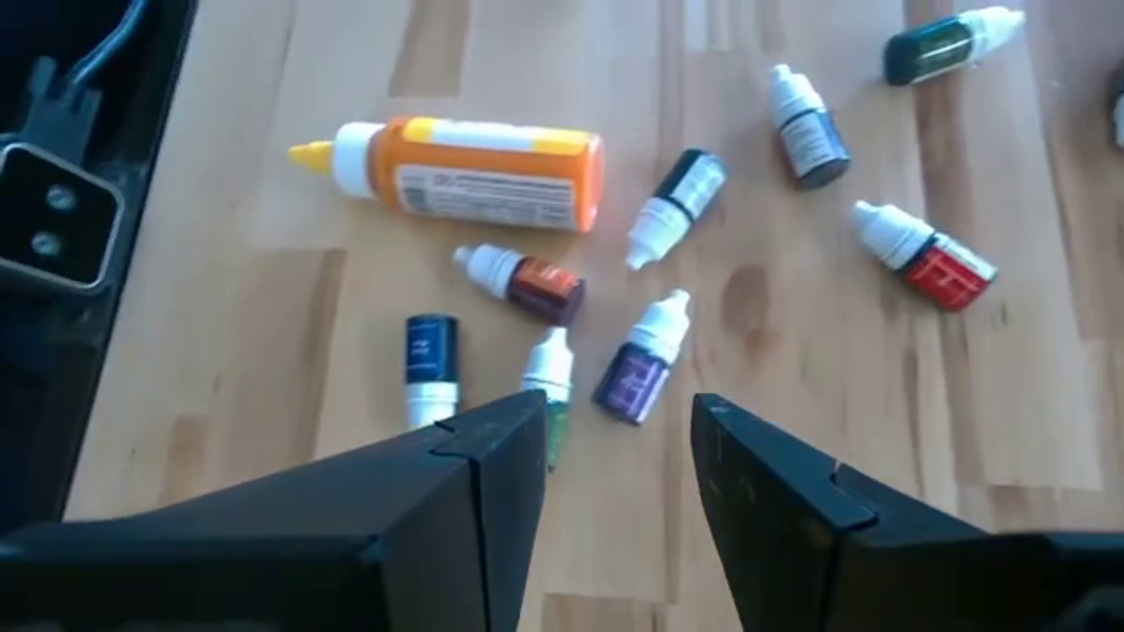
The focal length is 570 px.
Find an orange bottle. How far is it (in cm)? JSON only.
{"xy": [485, 172], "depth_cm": 19.4}
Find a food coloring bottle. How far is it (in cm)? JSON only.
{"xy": [638, 371], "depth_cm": 18.6}
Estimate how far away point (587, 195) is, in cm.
19.3
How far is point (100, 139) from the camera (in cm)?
23.9
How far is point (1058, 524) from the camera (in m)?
0.179
